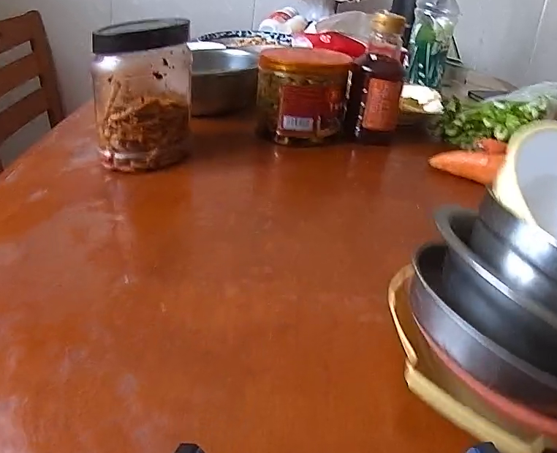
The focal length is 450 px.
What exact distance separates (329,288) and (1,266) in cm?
24.7

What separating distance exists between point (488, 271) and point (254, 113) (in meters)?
0.448

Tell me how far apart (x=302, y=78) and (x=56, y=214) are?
0.879ft

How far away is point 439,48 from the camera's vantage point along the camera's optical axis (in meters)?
0.644

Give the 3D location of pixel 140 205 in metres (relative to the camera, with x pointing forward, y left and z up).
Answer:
(0.369, 0.116, 0.022)

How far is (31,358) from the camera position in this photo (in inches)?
8.89

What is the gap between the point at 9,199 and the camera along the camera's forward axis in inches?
15.23

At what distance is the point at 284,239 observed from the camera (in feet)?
1.086

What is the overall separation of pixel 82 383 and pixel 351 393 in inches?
5.67

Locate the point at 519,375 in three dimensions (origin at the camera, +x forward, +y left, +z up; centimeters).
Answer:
(15.5, -9.7, -5.7)

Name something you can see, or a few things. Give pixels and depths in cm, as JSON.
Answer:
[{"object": "bare table", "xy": [124, 334], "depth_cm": 24.6}, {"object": "sauce bottle", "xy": [381, 77], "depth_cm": 46.3}, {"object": "red-lidded jar", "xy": [303, 96], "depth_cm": 45.7}, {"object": "black lid", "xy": [142, 39], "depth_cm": 36.0}, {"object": "carrot", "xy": [465, 165], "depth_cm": 44.0}, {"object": "steel bowl", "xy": [219, 77], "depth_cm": 51.8}]

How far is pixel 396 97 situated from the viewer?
1.566 ft

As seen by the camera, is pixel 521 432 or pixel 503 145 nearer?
pixel 521 432

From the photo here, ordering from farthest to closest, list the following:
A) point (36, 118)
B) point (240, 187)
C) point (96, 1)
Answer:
point (36, 118), point (96, 1), point (240, 187)

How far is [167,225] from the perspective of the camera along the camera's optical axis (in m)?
0.343

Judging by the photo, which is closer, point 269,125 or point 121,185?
point 121,185

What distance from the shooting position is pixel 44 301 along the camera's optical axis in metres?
0.267

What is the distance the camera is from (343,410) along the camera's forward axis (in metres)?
0.206
